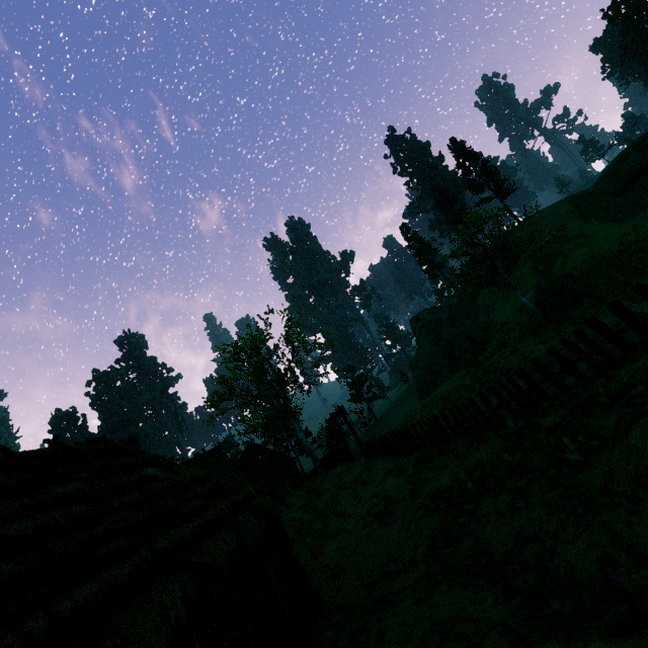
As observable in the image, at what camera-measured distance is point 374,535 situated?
1226 cm

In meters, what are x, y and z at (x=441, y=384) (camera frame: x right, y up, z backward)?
(14.87, -7.59, -40.84)

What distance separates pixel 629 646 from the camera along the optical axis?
4281 mm

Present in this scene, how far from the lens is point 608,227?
31.4 meters

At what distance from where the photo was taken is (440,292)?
70.2 m

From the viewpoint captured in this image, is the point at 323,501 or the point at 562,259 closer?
the point at 323,501

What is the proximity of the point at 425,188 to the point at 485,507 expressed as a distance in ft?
249

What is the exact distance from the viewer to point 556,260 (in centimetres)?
3456

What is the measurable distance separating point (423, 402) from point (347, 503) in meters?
23.0

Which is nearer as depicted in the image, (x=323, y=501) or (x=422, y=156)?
(x=323, y=501)

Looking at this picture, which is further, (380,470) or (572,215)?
(572,215)

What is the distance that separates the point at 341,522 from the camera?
609 inches

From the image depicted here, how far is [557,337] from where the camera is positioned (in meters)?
20.2

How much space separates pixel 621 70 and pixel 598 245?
73919 mm

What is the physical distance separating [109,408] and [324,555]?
267 ft

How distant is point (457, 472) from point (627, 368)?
5.93 meters

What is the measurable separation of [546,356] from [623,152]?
30.6m

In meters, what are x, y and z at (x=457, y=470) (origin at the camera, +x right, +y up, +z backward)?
(4.57, -5.02, -11.12)

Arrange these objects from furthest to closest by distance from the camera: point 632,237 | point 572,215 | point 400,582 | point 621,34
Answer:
1. point 621,34
2. point 572,215
3. point 632,237
4. point 400,582

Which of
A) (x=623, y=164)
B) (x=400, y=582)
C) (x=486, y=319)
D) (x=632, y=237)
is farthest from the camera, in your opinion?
(x=486, y=319)

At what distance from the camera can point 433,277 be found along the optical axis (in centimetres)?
6000

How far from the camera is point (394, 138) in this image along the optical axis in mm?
75812

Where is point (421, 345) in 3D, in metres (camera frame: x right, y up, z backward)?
(16.43, -3.66, -54.47)
